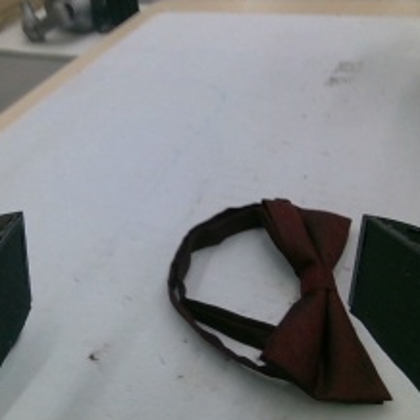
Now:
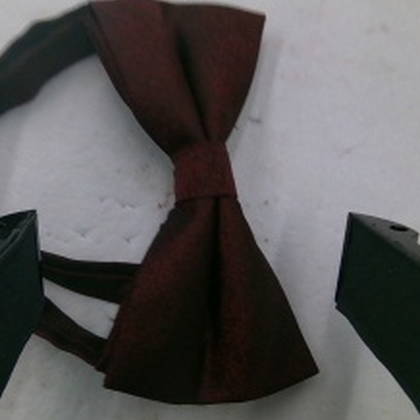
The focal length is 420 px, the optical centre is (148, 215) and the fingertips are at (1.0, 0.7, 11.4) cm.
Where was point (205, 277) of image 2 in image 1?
[320, 328]
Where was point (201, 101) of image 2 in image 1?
[318, 248]
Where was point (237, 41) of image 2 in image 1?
[336, 227]
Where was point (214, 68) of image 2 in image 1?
[325, 235]
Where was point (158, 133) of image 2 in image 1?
[295, 258]
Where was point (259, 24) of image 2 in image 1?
[348, 222]
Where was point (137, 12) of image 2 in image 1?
[286, 207]
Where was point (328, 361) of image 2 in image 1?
[399, 398]
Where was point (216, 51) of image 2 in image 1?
[325, 229]
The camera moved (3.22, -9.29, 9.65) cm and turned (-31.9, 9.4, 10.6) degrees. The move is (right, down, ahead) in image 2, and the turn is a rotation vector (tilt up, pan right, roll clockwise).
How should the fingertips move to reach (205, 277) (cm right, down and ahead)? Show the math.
Match in image 1: (320, 328)
Lens distortion: small
Without the rotation = (320, 328) rotated by (31.9, -9.4, -10.6) degrees = (242, 62)
Parallax in y = 62 - 277 = -215 px
Pixels from centre = 62 - 215 = -153 px
Depth = (focal length * move down - pixels from centre * move ahead) / parallax = (420 * (-9.29) - (-153) * 9.65) / (-215) = (-3901.8 - (-1476.45)) / (-215) = -2425.35 / (-215) = 11.3 cm
Right of the camera = (x - centre x) * depth / focal length = (205 - 148) * 11.3 / 420 = 1.5 cm
Down from the camera = (y - centre y) * depth / focal length = (277 - 215) * 11.3 / 420 = 1.7 cm
From the fingertips = (right, down, depth) - fingertips = (1.5, 1.7, 11.3) - (1.0, 0.7, 11.4) = (0.5, 1.0, -0.1) cm
Would closing now pinch that exact spot? yes
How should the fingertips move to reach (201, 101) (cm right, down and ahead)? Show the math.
Match in image 1: (318, 248)
Lens distortion: small
Without the rotation = (318, 248) rotated by (31.9, -9.4, -10.6) degrees = (239, -27)
Parallax in y = -27 - 101 = -128 px
Pixels from centre = -27 - 215 = -242 px
Depth = (focal length * move down - pixels from centre * move ahead) / parallax = (420 * (-9.29) - (-242) * 9.65) / (-128) = (-3901.8 - (-2335.3)) / (-128) = -1566.5 / (-128) = 12.2 cm
Right of the camera = (x - centre x) * depth / focal length = (201 - 148) * 12.2 / 420 = 1.5 cm
Down from the camera = (y - centre y) * depth / focal length = (101 - 215) * 12.2 / 420 = -3.3 cm
From the fingertips = (right, down, depth) - fingertips = (1.5, -3.3, 12.2) - (1.0, 0.7, 11.4) = (0.5, -4.0, 0.8) cm
Would closing now pinch that exact spot? no
